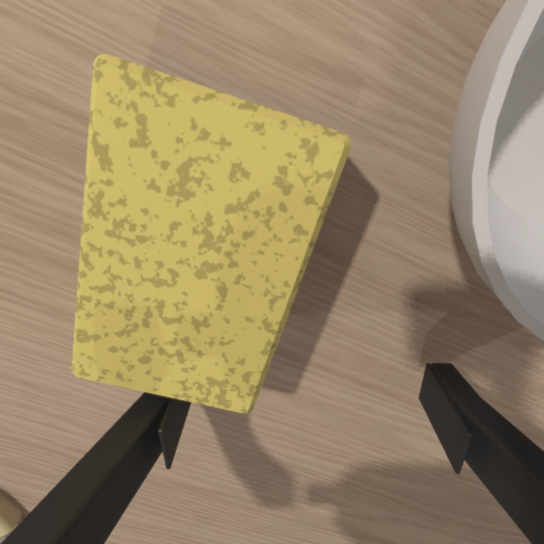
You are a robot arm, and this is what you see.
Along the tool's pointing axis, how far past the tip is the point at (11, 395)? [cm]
roughly 0.7 cm
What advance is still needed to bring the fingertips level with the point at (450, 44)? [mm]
roughly 13 mm
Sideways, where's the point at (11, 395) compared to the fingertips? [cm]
13.1 cm to the left
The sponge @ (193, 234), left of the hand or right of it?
left
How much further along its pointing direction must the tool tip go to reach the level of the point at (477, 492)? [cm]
roughly 1.3 cm
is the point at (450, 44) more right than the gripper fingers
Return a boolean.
true
